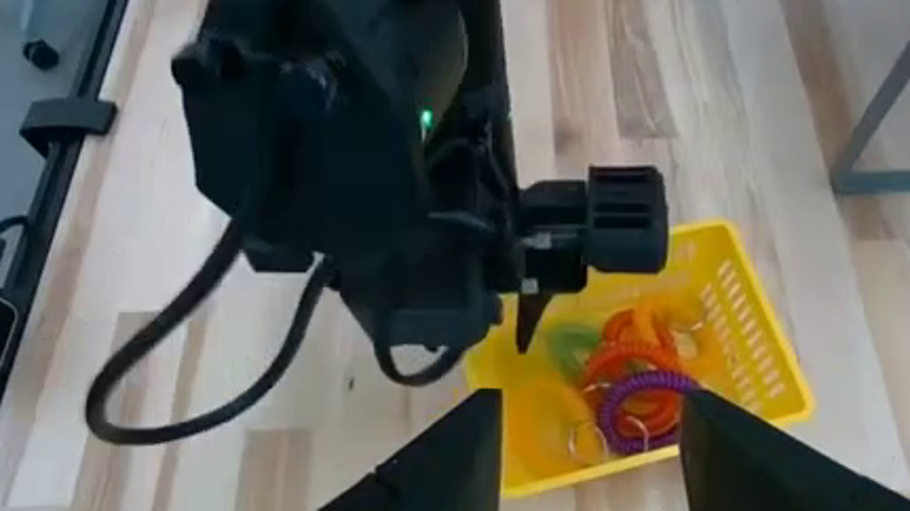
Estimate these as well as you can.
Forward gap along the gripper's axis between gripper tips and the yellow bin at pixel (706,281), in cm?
Looks like 26.5 cm.

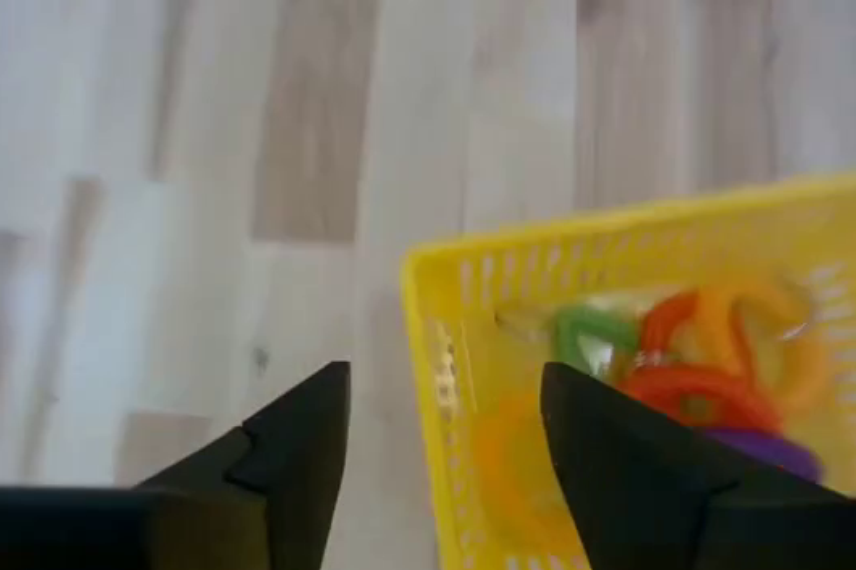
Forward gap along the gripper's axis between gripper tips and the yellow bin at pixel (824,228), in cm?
Looks like 6.8 cm.

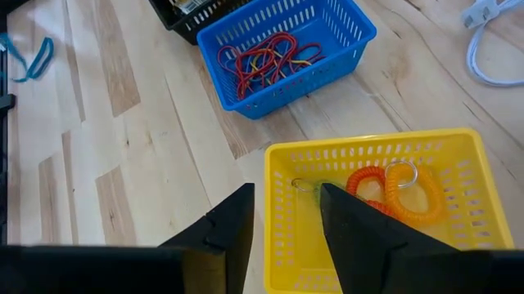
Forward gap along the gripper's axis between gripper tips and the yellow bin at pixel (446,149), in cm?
Looks like 9.3 cm.

